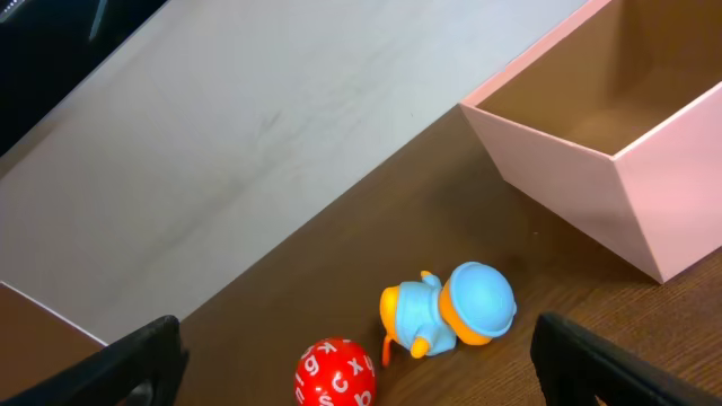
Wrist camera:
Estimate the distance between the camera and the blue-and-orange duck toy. About 26.1 centimetres
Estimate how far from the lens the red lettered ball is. About 26.3 centimetres
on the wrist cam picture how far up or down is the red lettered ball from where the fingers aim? 15.5 centimetres down
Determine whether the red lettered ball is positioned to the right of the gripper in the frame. No
